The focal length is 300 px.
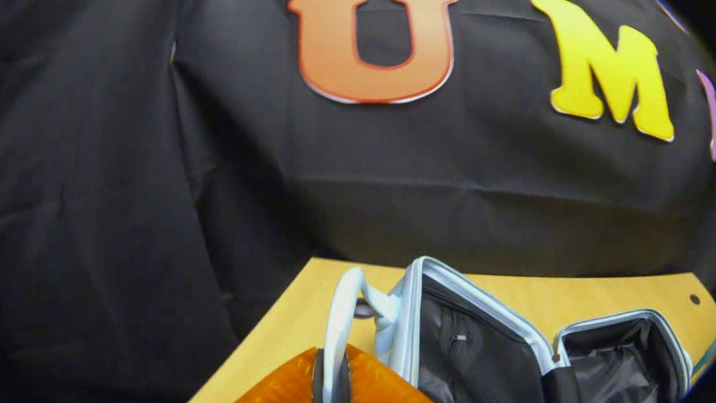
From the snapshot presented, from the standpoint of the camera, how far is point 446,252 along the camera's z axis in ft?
1.61

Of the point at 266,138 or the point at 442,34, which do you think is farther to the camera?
the point at 266,138

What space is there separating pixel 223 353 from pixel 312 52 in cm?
72.8

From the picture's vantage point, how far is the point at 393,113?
1.438 ft

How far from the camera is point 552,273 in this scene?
1.481 feet

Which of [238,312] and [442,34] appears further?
[238,312]

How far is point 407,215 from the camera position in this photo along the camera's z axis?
0.48m

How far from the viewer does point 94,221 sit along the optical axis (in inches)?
14.40

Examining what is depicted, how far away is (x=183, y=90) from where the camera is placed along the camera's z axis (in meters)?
0.47

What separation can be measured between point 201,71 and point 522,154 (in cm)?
60.9

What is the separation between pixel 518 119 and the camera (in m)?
0.39

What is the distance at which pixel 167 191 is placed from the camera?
46.9 centimetres

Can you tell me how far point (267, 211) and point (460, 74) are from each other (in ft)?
1.48

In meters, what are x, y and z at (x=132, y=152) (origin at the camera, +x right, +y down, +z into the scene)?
(-0.415, -0.116, 0.411)

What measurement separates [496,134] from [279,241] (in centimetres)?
46.5

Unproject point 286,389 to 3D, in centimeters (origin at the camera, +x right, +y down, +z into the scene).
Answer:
(-2.4, 7.4, 7.8)

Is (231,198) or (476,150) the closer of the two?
(476,150)

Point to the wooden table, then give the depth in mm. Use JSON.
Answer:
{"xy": [263, 340], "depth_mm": 298}
